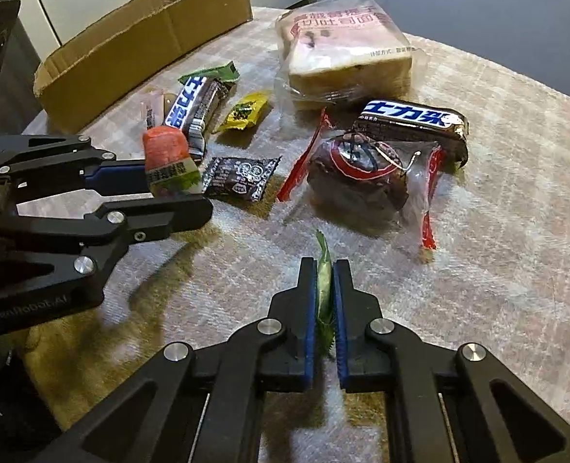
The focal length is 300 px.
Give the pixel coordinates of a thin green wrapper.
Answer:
[324,274]

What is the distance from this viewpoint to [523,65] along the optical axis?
0.400 meters

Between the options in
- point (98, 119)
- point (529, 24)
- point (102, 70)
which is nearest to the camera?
point (102, 70)

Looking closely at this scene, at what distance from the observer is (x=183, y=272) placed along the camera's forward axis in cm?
14.4

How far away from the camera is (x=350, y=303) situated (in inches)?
3.70

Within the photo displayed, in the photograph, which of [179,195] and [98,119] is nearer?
[179,195]

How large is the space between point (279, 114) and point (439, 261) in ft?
0.446

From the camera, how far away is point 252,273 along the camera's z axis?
13.8cm

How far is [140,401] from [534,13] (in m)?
0.712

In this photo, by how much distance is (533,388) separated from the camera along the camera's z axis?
0.083m

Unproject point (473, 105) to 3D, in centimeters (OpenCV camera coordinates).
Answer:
(13.0, -8.5, 16.4)

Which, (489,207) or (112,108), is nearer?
(489,207)

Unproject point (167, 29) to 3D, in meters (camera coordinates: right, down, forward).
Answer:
(-0.123, -0.190, 0.228)

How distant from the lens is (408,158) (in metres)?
0.126

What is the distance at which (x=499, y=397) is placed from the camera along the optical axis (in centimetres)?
5.2

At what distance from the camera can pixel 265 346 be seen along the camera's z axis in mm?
77

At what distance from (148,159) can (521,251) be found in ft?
0.609

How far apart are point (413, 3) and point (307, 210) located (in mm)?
644
